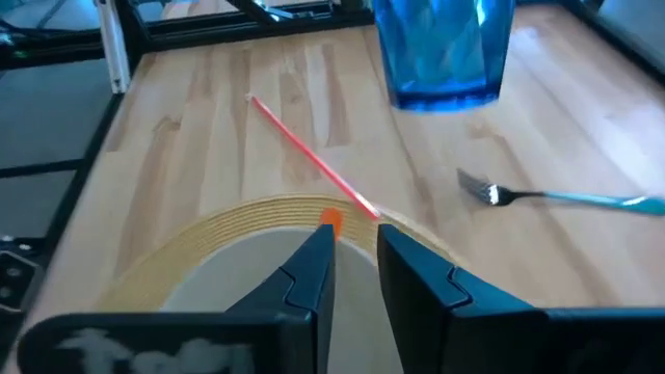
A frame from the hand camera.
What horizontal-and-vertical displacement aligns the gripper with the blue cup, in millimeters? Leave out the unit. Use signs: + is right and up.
48, 66
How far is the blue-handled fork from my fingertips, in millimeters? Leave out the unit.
280
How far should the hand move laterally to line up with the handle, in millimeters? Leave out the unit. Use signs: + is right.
289
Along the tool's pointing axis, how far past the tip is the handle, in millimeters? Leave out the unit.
203
